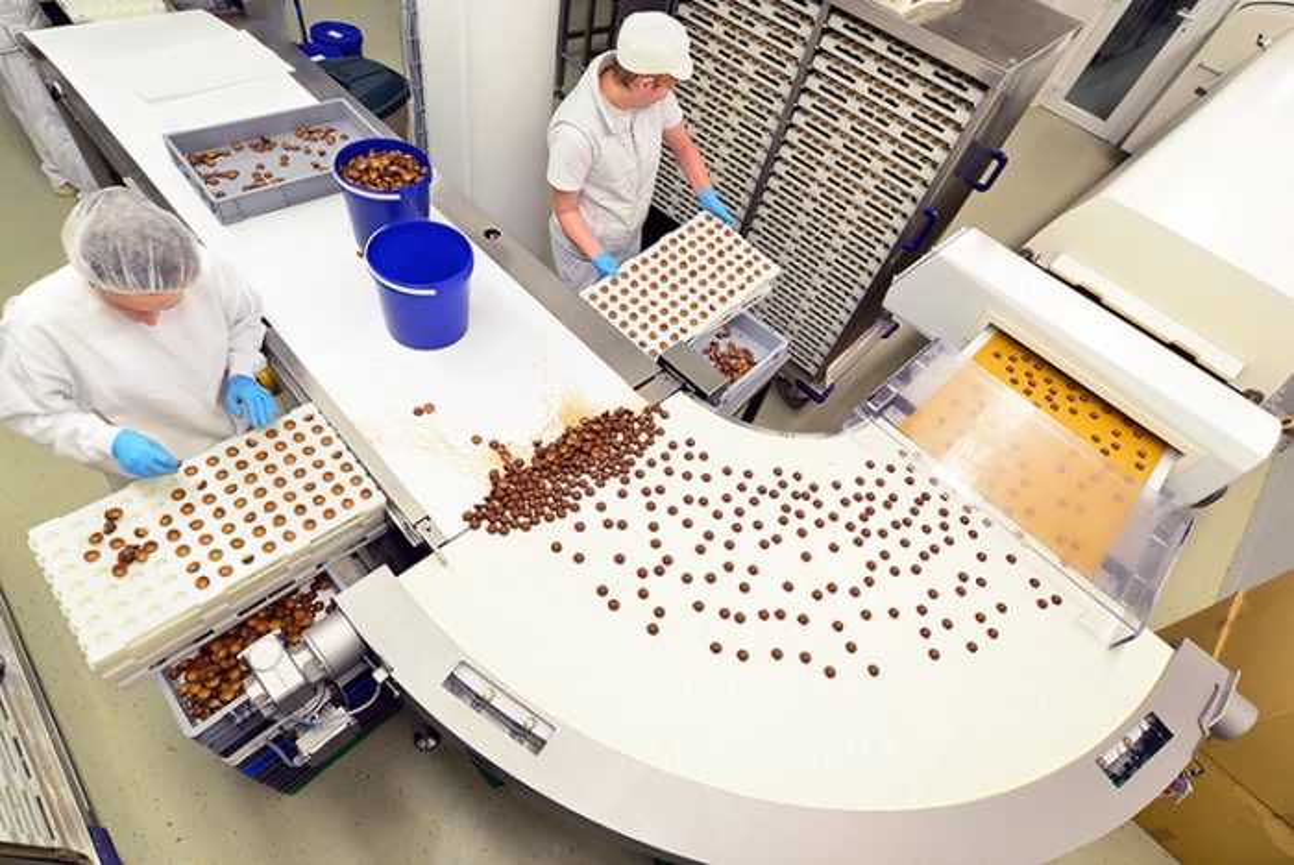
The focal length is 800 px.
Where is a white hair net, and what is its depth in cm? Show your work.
Pixel: (130, 244)
Endpoints: (67, 220), (200, 270)
Apparent size = sqrt((200 - 67)**2 + (270 - 220)**2) = 142 px
Physical size ~ 24.5 cm
Depth = focal length * physical size / apparent size = 800 * 24.5 / 142 = 138.0 cm
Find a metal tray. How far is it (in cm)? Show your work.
Pixel: (248, 158)
Endpoints: (187, 178), (378, 132)
Apparent size = sqrt((378 - 187)**2 + (178 - 132)**2) = 196 px
Physical size ~ 50.5 cm
Depth = focal length * physical size / apparent size = 800 * 50.5 / 196 = 206.1 cm
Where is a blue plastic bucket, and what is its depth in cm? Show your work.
Pixel: (422, 281)
Endpoints: (407, 222), (437, 348)
Apparent size = sqrt((437 - 407)**2 + (348 - 222)**2) = 130 px
Physical size ~ 28.1 cm
Depth = focal length * physical size / apparent size = 800 * 28.1 / 130 = 172.9 cm
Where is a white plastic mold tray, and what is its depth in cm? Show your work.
Pixel: (206, 542)
Endpoints: (65, 616), (357, 461)
Apparent size = sqrt((357 - 65)**2 + (616 - 461)**2) = 331 px
Physical size ~ 58.6 cm
Depth = focal length * physical size / apparent size = 800 * 58.6 / 331 = 141.6 cm
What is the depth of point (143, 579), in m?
1.358
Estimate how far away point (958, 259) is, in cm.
199.7
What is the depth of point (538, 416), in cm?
173.2
